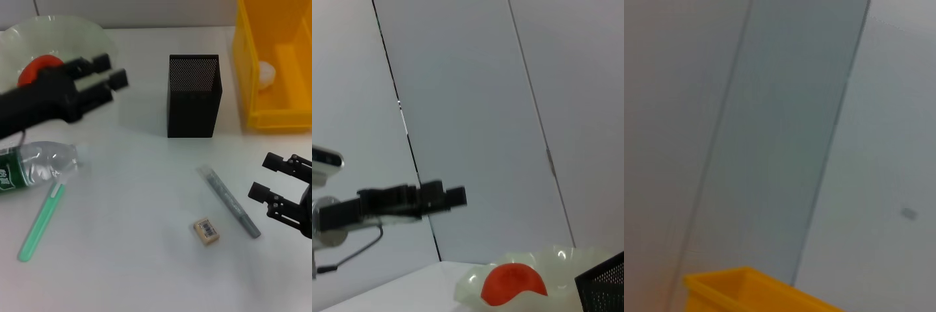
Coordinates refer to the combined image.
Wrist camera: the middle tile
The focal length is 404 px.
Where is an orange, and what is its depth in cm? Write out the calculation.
Pixel: (513, 284)
Endpoints: (482, 288), (540, 276)
Apparent size = sqrt((540 - 482)^2 + (288 - 276)^2) = 59 px
Actual size: about 7.8 cm
Depth = focal length * actual size / apparent size = 404 * 7.8 / 59 = 53.4 cm
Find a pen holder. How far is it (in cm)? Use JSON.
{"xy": [608, 294], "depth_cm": 31.0}
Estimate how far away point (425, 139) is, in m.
0.951
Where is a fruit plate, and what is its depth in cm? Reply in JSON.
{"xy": [547, 257], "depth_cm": 64.3}
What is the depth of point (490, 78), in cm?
74.1
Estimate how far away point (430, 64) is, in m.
0.881
